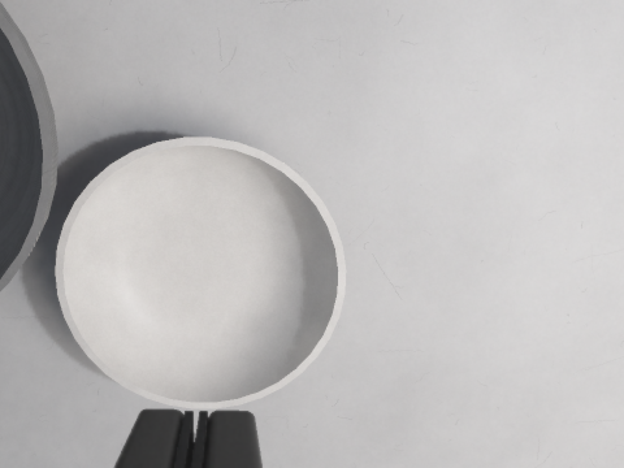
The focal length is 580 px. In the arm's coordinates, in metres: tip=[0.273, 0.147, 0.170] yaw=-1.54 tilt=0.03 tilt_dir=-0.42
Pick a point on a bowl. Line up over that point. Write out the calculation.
Bowl: at (200, 273)
Spot straight below the gripper: (223, 243)
Gap right in the picture ≈ -0.009 m
Gap up in the picture ≈ -0.013 m
Picture right, in the arm's axes = (cos(yaw), sin(yaw)) = (cos(-1.54), sin(-1.54)) = (0.031, -1.000)
Picture up, in the arm's axes = (-sin(yaw), cos(yaw)) = (1.000, 0.031)
Move = gap right × picture right + gap up × picture up = -0.009 × (0.031, -1.000) + (-0.013) × (1.000, 0.031) = (-0.013, 0.009) m
Goal = tip + move = (0.273, 0.147) + (-0.013, 0.009) = (0.260, 0.156) m
Length of the move = √((-0.013)² + 0.009²) = 0.016 m
Already lined up (within 0.02 m)? 0.016 < 0.02, so yes
